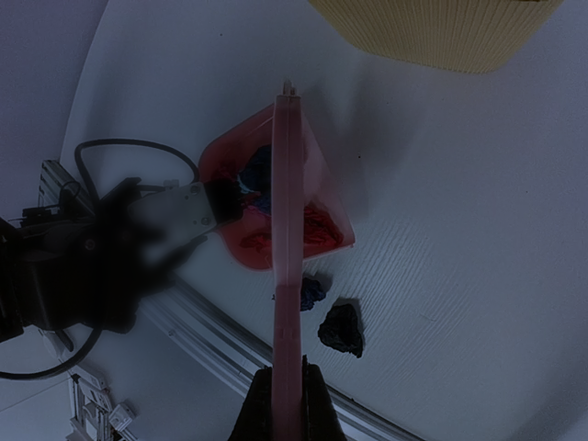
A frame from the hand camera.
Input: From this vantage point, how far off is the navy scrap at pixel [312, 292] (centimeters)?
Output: 33.2 centimetres.
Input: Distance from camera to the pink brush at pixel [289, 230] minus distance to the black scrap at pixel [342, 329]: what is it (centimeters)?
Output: -22.3 centimetres.
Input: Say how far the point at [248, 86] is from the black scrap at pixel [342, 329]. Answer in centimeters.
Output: 29.5 centimetres.
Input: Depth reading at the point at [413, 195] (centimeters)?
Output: 29.2 centimetres.
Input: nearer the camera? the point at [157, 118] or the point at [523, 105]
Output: The point at [523, 105].
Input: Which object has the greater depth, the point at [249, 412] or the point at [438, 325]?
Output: The point at [438, 325].
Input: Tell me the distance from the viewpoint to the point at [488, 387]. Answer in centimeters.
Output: 27.6 centimetres.
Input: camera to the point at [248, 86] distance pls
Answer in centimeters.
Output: 34.9 centimetres.
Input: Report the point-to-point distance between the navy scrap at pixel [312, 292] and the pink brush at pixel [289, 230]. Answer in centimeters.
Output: 24.6 centimetres.
